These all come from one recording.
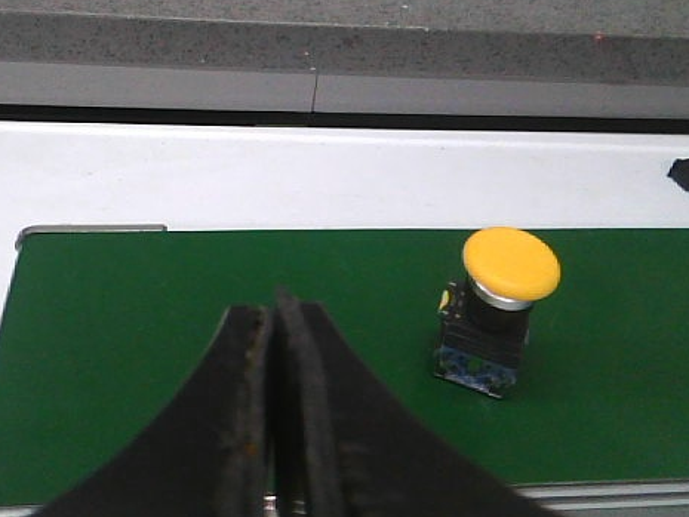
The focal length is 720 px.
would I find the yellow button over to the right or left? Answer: Right
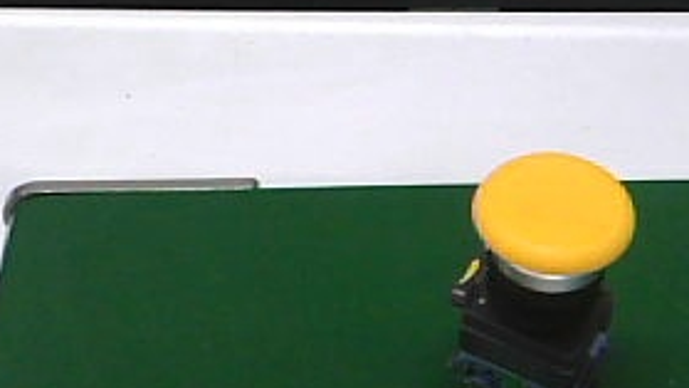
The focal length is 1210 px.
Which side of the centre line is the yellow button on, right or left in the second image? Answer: Right
